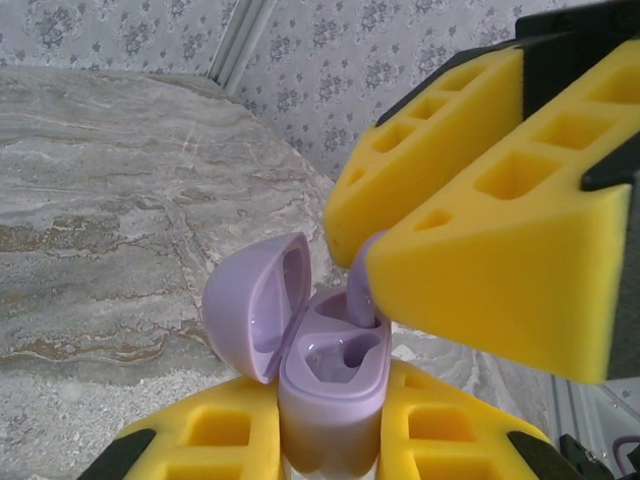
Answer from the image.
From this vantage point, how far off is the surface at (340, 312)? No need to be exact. 9 cm
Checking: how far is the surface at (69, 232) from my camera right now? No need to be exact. 31 cm
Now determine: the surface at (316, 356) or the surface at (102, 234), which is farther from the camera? The surface at (102, 234)
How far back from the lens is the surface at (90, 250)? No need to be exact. 31 cm
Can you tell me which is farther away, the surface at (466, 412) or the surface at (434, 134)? The surface at (434, 134)
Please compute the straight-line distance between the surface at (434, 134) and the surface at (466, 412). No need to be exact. 6 cm
